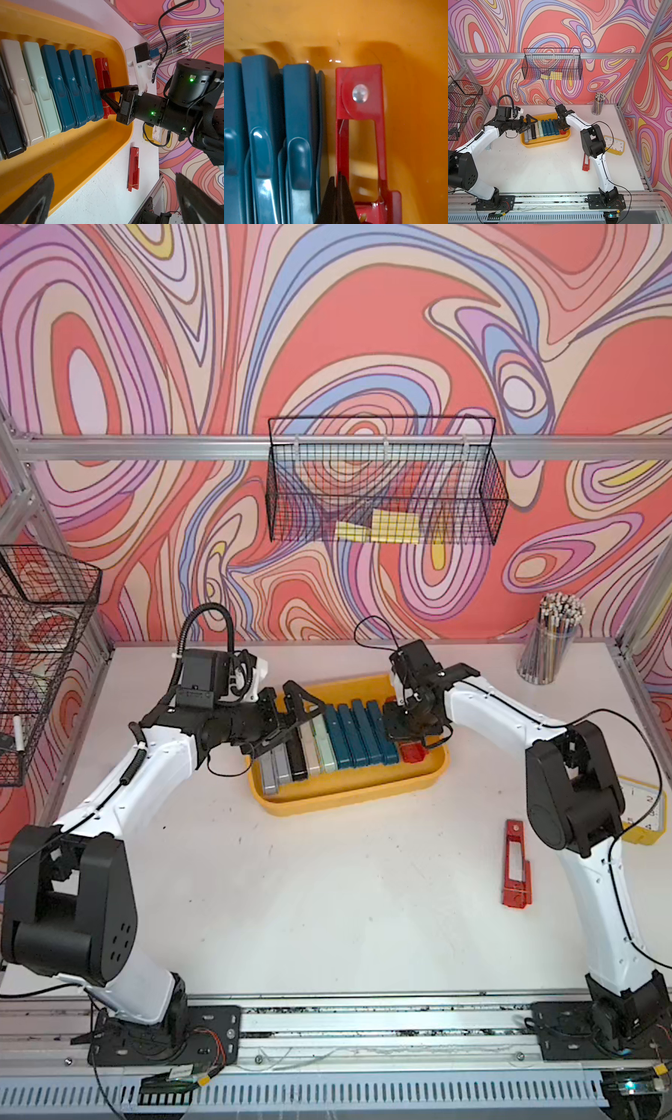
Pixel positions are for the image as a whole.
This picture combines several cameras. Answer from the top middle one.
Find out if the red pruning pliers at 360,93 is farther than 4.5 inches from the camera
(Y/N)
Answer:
N
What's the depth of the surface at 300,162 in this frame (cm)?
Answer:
9.2 centimeters
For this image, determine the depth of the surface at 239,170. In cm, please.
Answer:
10.1 centimeters
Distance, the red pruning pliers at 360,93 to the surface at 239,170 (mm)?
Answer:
107 millimeters
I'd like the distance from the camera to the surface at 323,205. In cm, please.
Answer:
6.8 centimeters
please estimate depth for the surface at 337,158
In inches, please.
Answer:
3.5 inches
